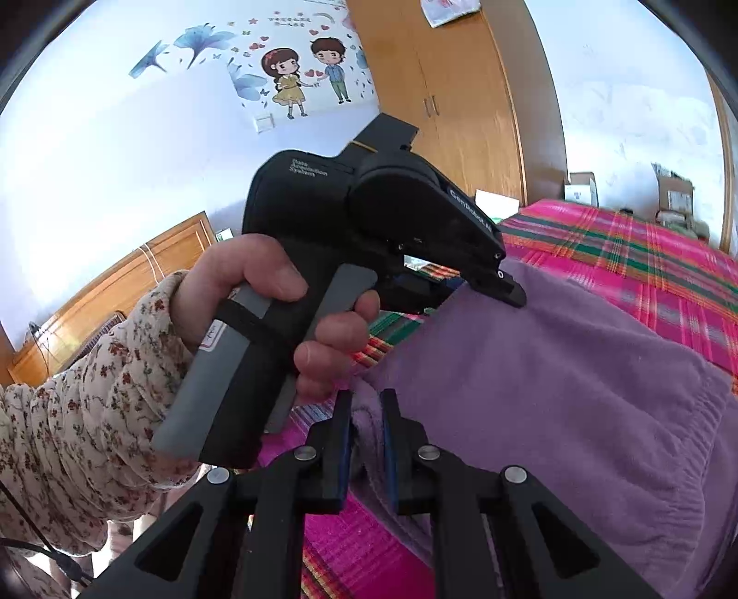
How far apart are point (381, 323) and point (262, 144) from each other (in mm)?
1284

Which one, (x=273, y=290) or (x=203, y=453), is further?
(x=273, y=290)

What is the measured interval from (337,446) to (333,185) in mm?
91

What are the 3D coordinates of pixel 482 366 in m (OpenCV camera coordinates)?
(0.066, 0.025, 0.151)

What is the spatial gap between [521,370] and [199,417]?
0.156m

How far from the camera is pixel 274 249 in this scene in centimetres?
10.3

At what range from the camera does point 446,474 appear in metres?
0.063

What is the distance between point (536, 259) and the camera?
28.3 centimetres

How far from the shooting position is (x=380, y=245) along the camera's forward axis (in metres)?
0.122

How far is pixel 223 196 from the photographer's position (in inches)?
42.81

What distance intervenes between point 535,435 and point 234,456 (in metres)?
0.129

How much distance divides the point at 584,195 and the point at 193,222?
1761 mm

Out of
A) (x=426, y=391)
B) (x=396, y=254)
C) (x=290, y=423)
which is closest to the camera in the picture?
(x=396, y=254)

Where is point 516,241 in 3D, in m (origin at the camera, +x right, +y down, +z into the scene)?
(0.203, -0.111, 0.334)

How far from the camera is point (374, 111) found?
50.03 inches

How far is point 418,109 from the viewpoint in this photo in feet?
3.462

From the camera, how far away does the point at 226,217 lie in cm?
113.3

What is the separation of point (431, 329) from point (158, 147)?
4.607ft

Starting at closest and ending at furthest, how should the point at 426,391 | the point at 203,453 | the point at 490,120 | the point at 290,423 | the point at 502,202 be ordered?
the point at 203,453, the point at 426,391, the point at 290,423, the point at 502,202, the point at 490,120

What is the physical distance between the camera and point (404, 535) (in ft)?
0.314

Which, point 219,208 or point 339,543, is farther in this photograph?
point 219,208

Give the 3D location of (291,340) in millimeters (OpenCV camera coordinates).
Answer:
(-28, 7, 105)

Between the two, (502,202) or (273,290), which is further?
(502,202)
